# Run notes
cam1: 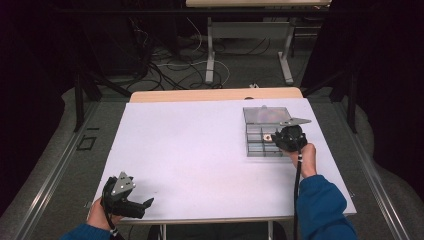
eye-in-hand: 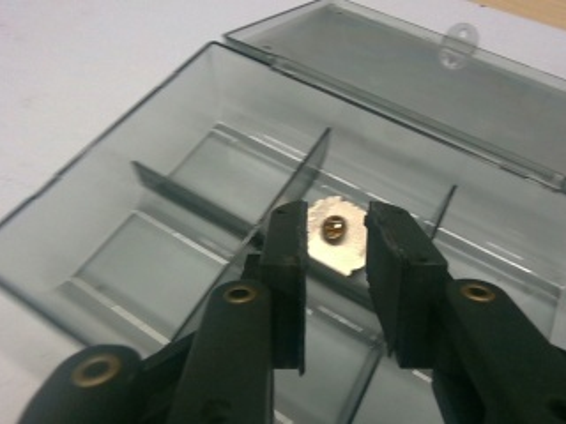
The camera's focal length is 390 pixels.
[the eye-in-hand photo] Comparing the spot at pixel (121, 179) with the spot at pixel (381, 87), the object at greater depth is the spot at pixel (381, 87).
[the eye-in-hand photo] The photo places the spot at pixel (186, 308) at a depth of 16 cm.
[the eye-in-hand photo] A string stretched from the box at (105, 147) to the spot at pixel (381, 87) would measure 15 cm.
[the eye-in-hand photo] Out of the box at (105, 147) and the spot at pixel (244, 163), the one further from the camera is the spot at pixel (244, 163).
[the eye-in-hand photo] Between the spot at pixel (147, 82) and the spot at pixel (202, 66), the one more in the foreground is the spot at pixel (202, 66).
